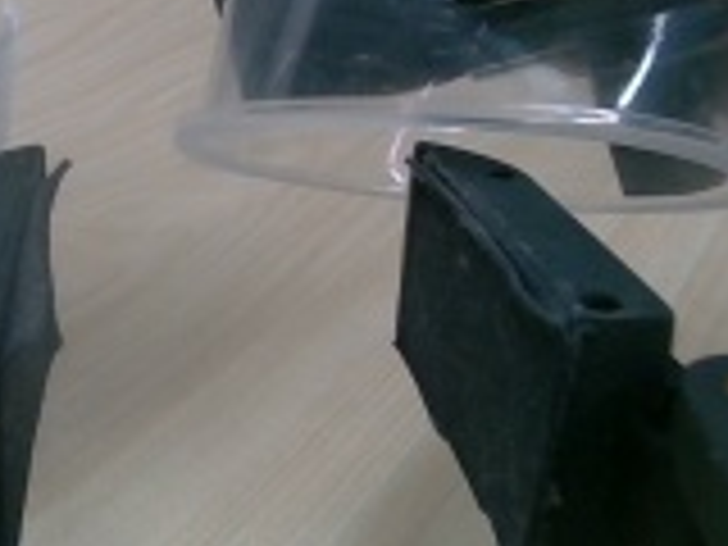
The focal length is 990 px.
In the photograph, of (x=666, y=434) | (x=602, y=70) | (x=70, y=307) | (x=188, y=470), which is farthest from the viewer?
(x=70, y=307)

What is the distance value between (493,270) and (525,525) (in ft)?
0.066

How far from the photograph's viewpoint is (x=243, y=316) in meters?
0.275

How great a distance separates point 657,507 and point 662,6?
5.6 cm

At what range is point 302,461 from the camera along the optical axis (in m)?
0.237

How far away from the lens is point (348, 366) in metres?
0.270

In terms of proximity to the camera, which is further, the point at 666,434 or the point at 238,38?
the point at 238,38

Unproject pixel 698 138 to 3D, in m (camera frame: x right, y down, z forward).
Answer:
(0.035, -0.015, 0.116)

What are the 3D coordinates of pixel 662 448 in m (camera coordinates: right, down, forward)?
(0.020, 0.012, 0.078)

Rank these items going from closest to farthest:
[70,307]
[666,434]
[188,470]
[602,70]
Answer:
[666,434], [602,70], [188,470], [70,307]

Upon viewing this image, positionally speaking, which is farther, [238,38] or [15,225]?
[238,38]

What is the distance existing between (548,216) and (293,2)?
0.140ft

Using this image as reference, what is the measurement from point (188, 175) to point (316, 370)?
0.096 m

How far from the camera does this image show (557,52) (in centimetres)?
11.0

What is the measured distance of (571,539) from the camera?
0.084 metres

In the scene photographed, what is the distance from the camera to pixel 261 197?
12.95 inches

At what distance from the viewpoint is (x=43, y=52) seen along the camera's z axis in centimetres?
37.8

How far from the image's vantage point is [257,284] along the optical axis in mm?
288

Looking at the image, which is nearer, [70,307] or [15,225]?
[15,225]

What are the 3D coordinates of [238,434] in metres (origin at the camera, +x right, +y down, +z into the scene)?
(-0.030, 0.038, 0.238)

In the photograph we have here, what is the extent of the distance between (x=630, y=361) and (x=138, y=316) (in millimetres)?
199

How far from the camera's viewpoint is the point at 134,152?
0.331 meters

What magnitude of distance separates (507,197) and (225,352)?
0.173m
